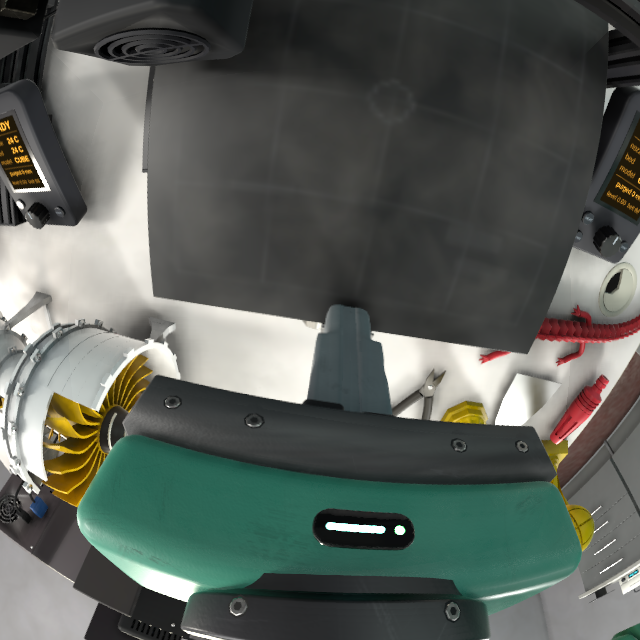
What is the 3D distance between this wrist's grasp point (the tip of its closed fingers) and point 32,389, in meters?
0.236

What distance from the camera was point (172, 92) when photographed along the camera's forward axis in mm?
117

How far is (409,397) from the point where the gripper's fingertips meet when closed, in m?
0.203

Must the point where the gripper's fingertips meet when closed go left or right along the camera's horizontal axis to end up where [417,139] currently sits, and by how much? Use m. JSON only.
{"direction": "right", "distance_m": 0.030}

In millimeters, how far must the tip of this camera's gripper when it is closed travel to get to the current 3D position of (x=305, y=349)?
157

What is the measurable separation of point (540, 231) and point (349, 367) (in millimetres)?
125

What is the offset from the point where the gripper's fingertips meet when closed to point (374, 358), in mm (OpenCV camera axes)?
(8, 13, -43)

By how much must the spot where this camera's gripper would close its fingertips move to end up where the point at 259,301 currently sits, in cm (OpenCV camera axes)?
(-4.6, -1.2, 0.6)

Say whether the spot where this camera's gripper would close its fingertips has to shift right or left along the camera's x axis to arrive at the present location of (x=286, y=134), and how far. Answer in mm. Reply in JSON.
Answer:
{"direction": "left", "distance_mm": 28}

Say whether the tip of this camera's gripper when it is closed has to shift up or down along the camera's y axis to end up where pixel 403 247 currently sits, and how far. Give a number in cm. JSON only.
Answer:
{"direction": "up", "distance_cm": 3.7}

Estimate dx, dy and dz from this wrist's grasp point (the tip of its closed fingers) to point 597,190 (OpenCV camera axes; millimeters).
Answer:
(200, -101, 2)

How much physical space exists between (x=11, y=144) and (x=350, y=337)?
30.7 centimetres

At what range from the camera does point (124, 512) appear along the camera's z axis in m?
0.043

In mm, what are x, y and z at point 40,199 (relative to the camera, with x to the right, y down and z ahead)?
(-260, -112, 203)

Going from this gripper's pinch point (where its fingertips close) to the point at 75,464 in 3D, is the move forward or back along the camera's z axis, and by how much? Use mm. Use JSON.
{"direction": "forward", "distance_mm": 29}

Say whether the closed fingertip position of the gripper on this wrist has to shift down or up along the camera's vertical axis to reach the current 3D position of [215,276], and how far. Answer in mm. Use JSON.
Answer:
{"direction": "up", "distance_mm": 25}

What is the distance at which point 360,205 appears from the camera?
0.141 meters

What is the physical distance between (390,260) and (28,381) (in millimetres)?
269

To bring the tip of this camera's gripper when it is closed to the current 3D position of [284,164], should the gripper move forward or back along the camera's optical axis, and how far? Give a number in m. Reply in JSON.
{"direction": "back", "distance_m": 0.030}

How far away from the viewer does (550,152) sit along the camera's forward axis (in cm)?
11.6
